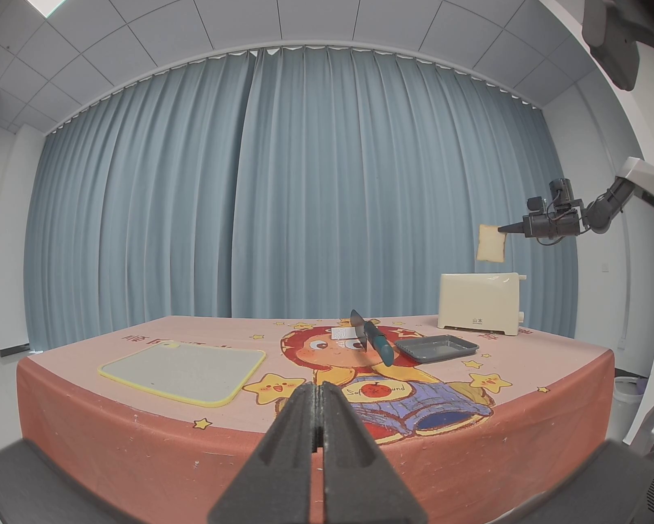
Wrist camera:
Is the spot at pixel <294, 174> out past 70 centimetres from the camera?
Yes
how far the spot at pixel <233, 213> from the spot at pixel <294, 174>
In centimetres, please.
45 centimetres
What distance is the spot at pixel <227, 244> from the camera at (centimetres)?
120 centimetres
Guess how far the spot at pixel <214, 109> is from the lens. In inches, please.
49 inches
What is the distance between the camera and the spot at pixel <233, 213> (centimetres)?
121 centimetres
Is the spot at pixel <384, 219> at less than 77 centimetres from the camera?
No
